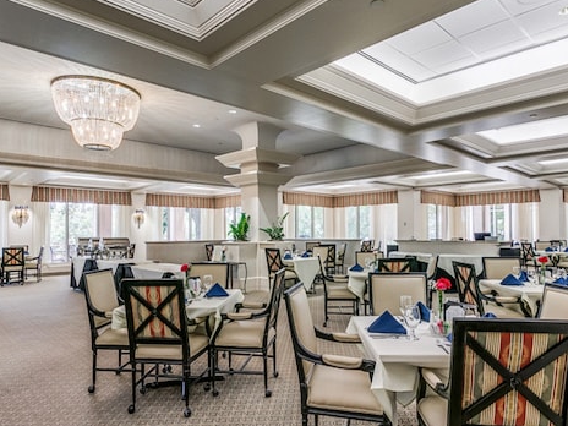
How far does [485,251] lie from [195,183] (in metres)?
6.63

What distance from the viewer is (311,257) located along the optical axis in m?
7.72

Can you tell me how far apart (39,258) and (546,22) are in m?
12.1

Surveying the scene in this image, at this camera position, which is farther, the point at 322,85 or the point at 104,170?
the point at 104,170

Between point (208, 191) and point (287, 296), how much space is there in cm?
1327

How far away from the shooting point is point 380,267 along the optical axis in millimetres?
4642

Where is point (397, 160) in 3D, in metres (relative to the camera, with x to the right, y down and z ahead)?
(2.50, -1.14, 8.67)

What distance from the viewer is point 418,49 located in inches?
167

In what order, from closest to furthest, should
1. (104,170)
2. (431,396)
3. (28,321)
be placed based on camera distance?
(431,396), (28,321), (104,170)

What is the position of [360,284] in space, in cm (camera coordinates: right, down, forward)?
(100, 94, 508)

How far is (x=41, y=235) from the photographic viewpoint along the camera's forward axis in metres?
12.1

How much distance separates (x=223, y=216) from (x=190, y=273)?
12.1 m

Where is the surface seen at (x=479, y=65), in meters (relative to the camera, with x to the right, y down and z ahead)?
(2.27, -1.70, 4.59)

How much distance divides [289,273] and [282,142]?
3059 mm

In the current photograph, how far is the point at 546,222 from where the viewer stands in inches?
495

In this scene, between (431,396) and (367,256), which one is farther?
(367,256)

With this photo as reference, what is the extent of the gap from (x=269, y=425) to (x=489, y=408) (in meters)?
1.59

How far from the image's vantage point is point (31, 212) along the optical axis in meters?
11.7

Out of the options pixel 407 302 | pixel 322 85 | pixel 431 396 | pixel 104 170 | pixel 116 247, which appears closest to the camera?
pixel 431 396

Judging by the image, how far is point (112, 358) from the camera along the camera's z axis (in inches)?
158

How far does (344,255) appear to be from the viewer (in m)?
10.3

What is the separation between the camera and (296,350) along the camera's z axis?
6.79ft

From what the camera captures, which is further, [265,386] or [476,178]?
[476,178]
